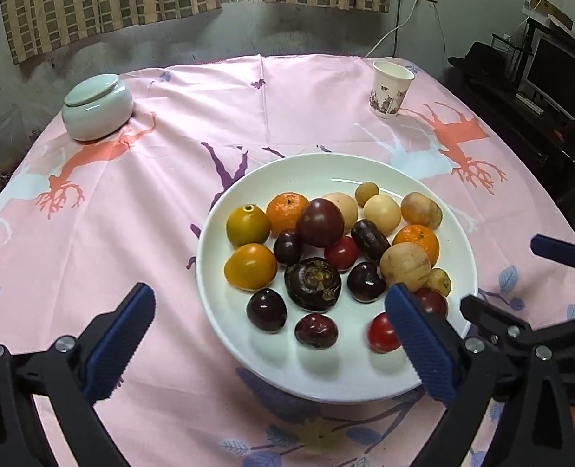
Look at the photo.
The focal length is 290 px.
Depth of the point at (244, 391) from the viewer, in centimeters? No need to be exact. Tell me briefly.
Looking through the camera, the point at (244, 391) is about 19 centimeters away.

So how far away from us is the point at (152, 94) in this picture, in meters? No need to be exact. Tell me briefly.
The point at (152, 94) lies at roughly 0.48 meters from the camera.

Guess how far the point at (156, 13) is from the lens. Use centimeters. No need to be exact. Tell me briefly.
The point at (156, 13) appears at a camera distance of 63 centimeters.

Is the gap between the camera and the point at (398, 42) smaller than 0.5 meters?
no

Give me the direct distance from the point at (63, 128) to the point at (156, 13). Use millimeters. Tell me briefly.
A string stretched from the point at (63, 128) to the point at (156, 13) would measure 539 millimeters.

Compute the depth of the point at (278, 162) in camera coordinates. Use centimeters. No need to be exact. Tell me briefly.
The camera is separated from the point at (278, 162) by 30 centimeters.

